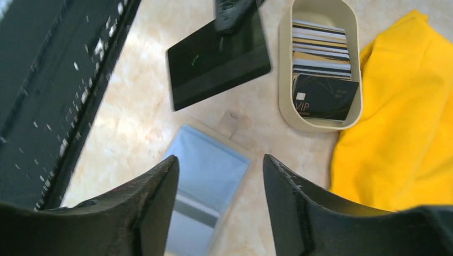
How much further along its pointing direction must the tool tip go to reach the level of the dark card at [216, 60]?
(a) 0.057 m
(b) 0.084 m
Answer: (a) 0.057 m
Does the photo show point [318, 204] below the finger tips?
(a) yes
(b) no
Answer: (a) yes
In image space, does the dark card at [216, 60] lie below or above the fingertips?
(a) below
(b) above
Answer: (b) above
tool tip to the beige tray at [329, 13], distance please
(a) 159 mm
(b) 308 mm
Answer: (b) 308 mm
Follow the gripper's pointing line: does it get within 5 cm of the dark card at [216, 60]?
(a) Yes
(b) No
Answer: (a) Yes
